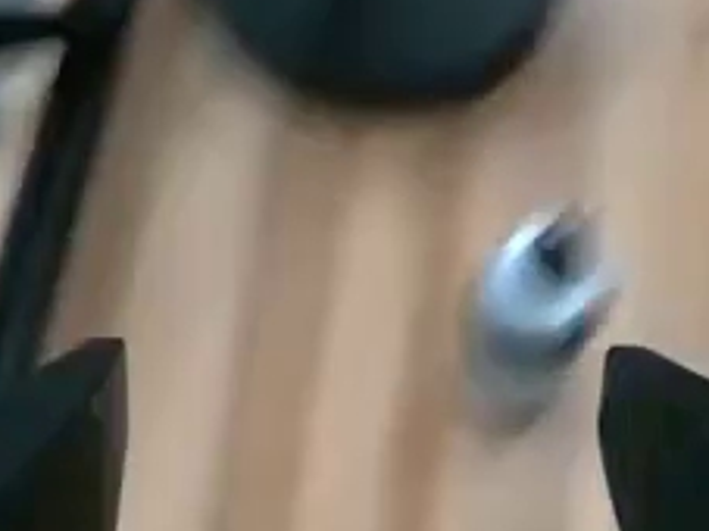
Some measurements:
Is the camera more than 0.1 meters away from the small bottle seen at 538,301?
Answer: yes
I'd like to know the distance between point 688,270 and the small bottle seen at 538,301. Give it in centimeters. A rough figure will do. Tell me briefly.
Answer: Between point 688,270 and the small bottle seen at 538,301, the distance is 12 centimeters.
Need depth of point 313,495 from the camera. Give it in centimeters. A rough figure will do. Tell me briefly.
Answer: The distance from the camera to point 313,495 is 33 centimeters.
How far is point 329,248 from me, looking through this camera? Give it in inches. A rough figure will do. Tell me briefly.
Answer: Point 329,248 is at a depth of 14 inches.
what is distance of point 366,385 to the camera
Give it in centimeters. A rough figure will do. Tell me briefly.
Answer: Point 366,385 lies at roughly 35 centimeters from the camera.
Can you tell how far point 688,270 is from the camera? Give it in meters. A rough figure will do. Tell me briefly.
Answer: Looking through the camera, point 688,270 is about 0.36 meters away.
